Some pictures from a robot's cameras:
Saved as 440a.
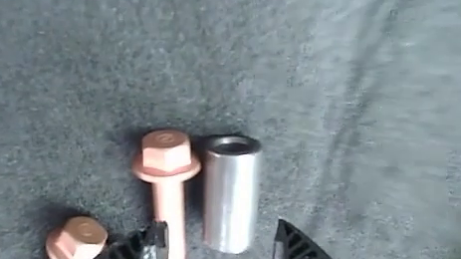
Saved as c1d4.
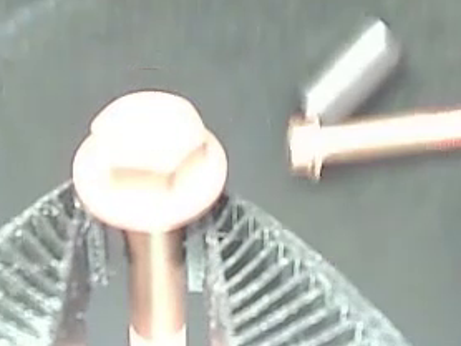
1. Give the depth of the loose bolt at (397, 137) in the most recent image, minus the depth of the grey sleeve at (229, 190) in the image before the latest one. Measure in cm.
12.5 cm
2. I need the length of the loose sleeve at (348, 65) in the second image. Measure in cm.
4.1 cm
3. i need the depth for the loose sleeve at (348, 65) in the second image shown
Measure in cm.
26.2 cm
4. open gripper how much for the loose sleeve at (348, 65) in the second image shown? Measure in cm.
1.9 cm
